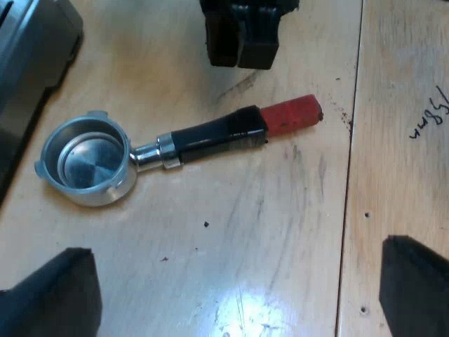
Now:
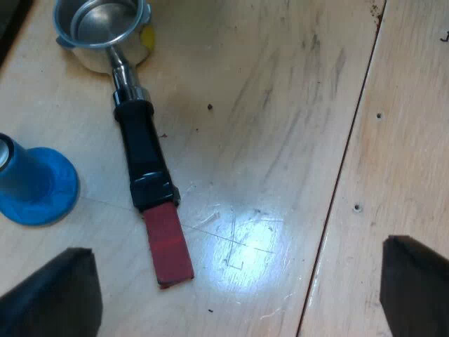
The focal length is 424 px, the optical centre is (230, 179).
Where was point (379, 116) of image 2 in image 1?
[367, 215]
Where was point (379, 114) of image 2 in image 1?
[367, 213]
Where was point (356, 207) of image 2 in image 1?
[363, 309]
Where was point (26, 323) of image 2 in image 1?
on the gripper
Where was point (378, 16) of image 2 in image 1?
[349, 122]
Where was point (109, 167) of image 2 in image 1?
[112, 299]
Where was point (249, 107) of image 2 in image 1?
[244, 220]
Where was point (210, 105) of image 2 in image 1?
[206, 223]
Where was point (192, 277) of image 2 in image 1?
out of view
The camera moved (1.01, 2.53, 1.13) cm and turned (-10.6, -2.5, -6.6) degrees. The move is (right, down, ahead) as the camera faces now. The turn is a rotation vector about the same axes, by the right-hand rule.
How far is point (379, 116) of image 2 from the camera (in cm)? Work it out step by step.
Same point in image 1: (367, 215)
Lens distortion: small
With the camera's turn undone = (367, 215) rotated by (10.6, 2.5, 6.6) degrees = (387, 153)
Shift in y = 153 - 116 = 37 px
Pixels from centre = 153 - 179 = -26 px
Depth = (focal length * move down - pixels from centre * move ahead) / shift = (424 * 2.53 - (-26) * 1.13) / 37 = (1072.72 - (-29.38)) / 37 = 1102.1 / 37 = 29.8 cm
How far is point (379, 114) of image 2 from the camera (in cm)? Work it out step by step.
Same point in image 1: (367, 213)
Lens distortion: small
With the camera's turn undone = (367, 213) rotated by (10.6, 2.5, 6.6) degrees = (387, 151)
Shift in y = 151 - 114 = 37 px
Pixels from centre = 151 - 179 = -28 px
Depth = (focal length * move down - pixels from centre * move ahead) / shift = (424 * 2.53 - (-28) * 1.13) / 37 = (1072.72 - (-31.64)) / 37 = 1104.36 / 37 = 29.8 cm
